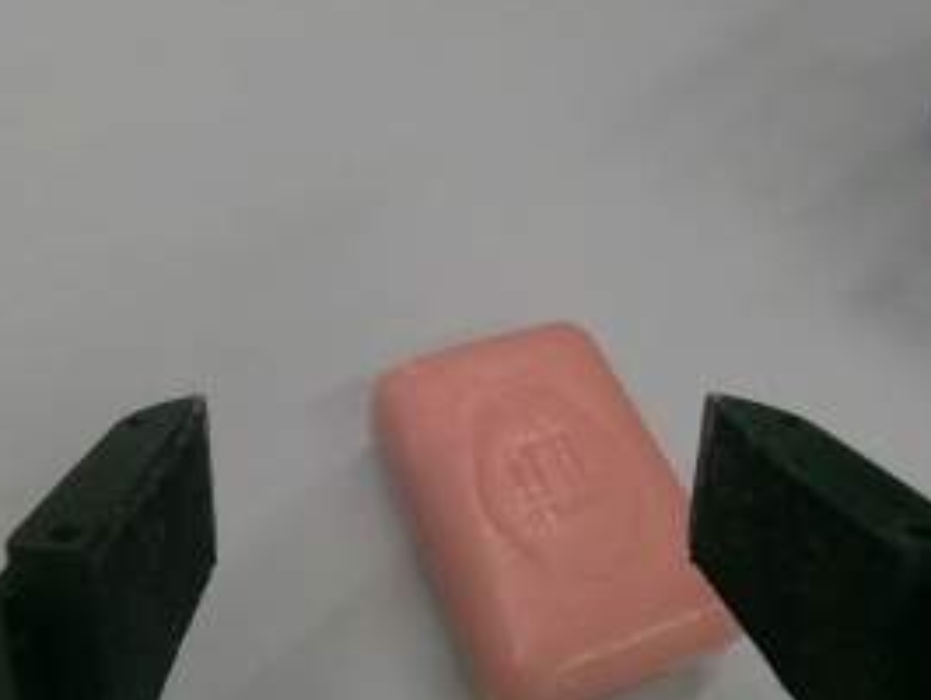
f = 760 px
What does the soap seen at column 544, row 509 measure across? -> about 5.2 centimeters
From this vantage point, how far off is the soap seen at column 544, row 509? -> about 14.5 centimeters
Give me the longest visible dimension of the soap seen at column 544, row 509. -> about 7.5 centimeters
